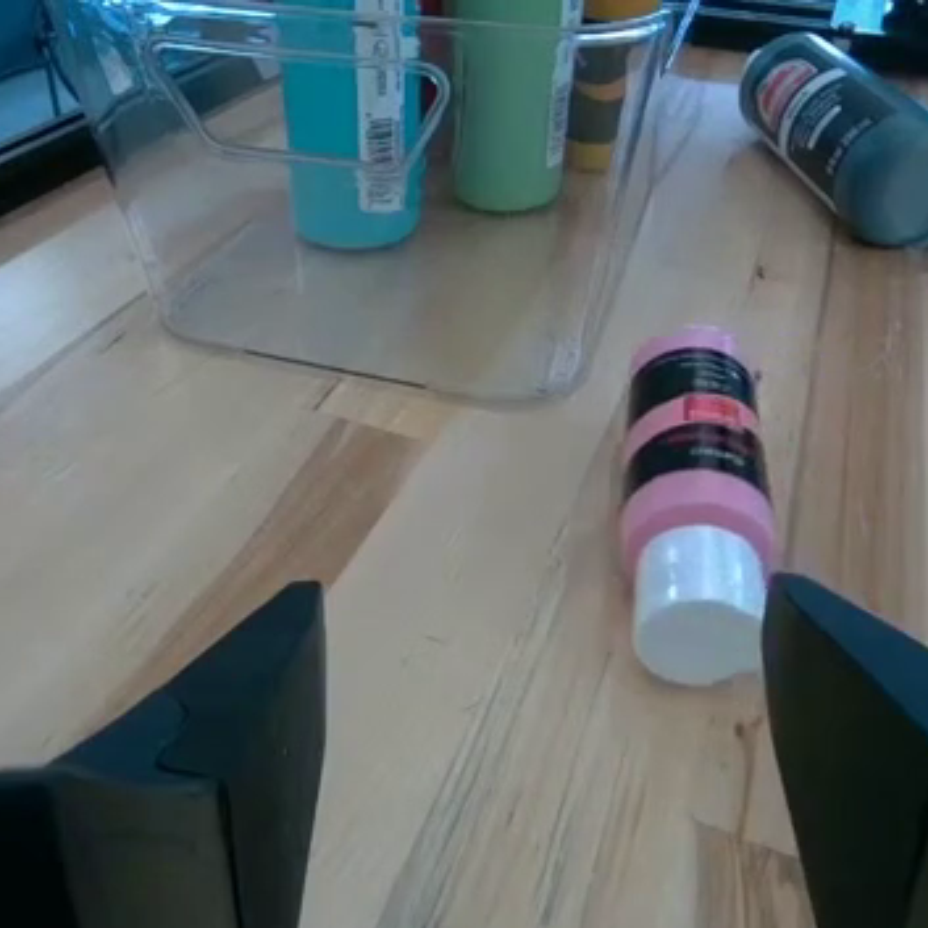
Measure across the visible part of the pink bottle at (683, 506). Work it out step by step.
Real size ≈ 3.1 cm
Edge pixels: (624, 506), (768, 506)
Size in the image = 768 - 624 = 144 px
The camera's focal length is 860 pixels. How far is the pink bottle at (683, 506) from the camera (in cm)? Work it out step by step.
Distance = focal length · real size / size in the image = 860 · 3.1 / 144 = 18.5 cm
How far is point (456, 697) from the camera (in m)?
0.18
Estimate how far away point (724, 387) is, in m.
0.22
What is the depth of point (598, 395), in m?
0.27
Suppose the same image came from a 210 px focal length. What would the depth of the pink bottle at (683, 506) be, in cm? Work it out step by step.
Distance = focal length · real size / size in the image = 210 · 3.1 / 144 = 4.5 cm
